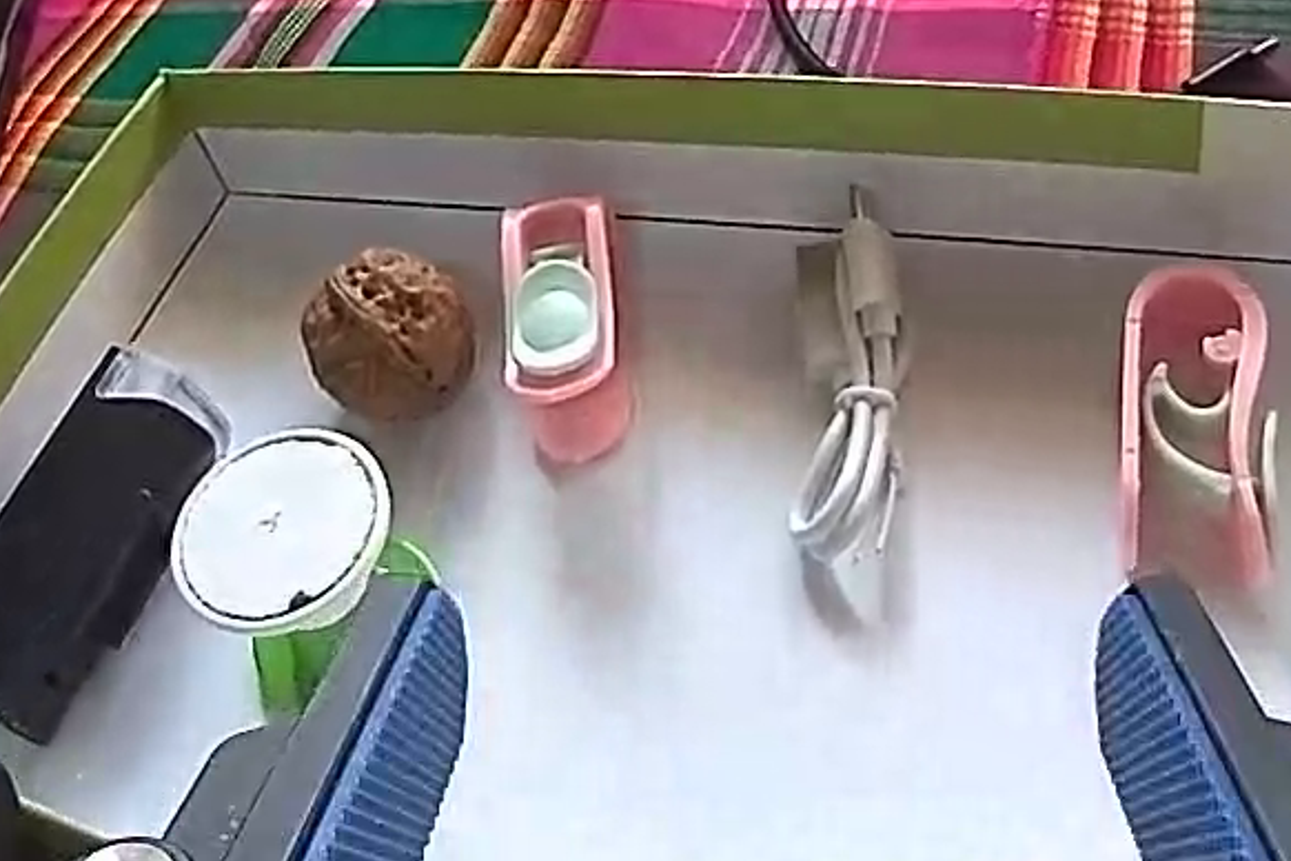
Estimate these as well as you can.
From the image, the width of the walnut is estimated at 29 millimetres.
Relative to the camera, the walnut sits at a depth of 216 millimetres.
